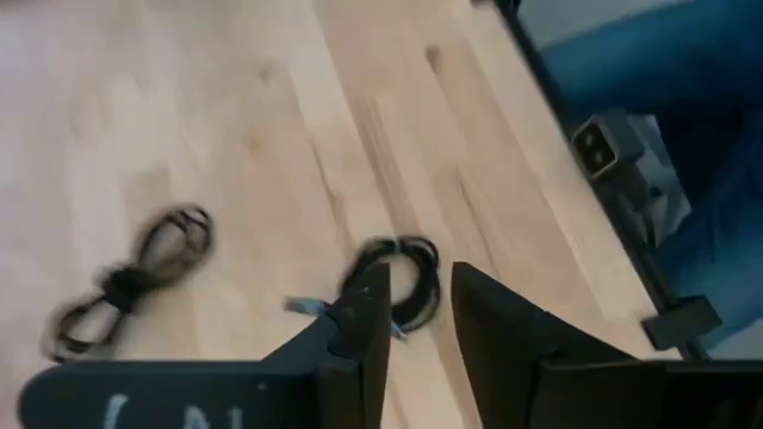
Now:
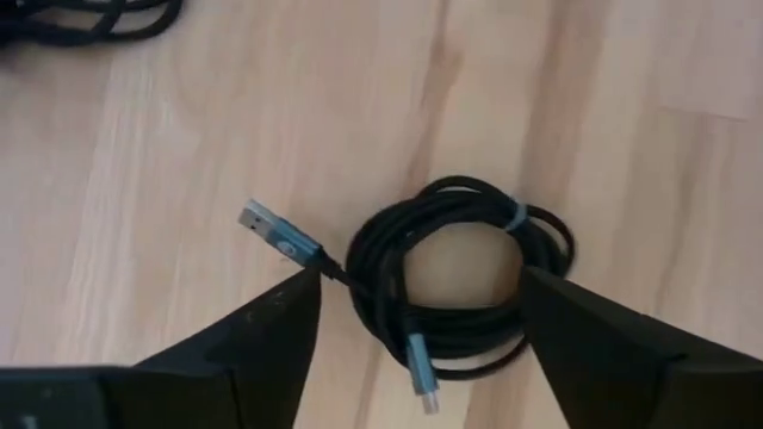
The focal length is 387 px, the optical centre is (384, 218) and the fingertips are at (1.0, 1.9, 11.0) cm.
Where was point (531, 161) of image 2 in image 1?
[395, 221]
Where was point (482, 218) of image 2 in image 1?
[387, 253]
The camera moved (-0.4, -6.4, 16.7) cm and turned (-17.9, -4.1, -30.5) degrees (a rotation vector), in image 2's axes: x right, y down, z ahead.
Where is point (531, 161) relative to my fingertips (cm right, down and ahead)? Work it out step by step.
Same point in image 1: (395, 221)
Lens distortion: small
With the camera's turn undone = (395, 221) rotated by (17.9, 4.1, 30.5) degrees = (452, 115)
Parallax in x = 452 - 531 = -79 px
Pixels from centre = 452 - 384 = 68 px
Depth = (focal length * move right - pixels from centre * move ahead) / parallax = (387 * (-0.4) - 68 * 16.7) / (-79) = (-154.8 - 1135.6) / (-79) = -1290.4 / (-79) = 16.3 cm
Right of the camera = (x - centre x) * depth / focal length = (531 - 384) * 16.3 / 387 = 6.2 cm
Down from the camera = (y - centre y) * depth / focal length = (161 - 218) * 16.3 / 387 = -2.4 cm
Offset = (right, down, depth) - fingertips = (6.2, -2.4, 16.3) - (1.0, 1.9, 11.0) = (5.2, -4.3, 5.3) cm
Would the fingertips close on that exact spot? no
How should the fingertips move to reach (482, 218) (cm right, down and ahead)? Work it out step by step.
Same point in image 1: (387, 253)
Lens distortion: small
With the camera's turn undone = (387, 253) rotated by (17.9, 4.1, 30.5) degrees = (428, 140)
Parallax in y = 140 - 218 = -78 px
Pixels from centre = 140 - 218 = -78 px
Depth = (focal length * move down - pixels from centre * move ahead) / parallax = (387 * (-6.4) - (-78) * 16.7) / (-78) = (-2476.8 - (-1302.6)) / (-78) = -1174.2 / (-78) = 15.1 cm
Right of the camera = (x - centre x) * depth / focal length = (482 - 384) * 15.1 / 387 = 3.8 cm
Down from the camera = (y - centre y) * depth / focal length = (218 - 218) * 15.1 / 387 = 0.0 cm
Offset = (right, down, depth) - fingertips = (3.8, 0.0, 15.1) - (1.0, 1.9, 11.0) = (2.8, -1.9, 4.1) cm
Would the fingertips close on that exact spot? no
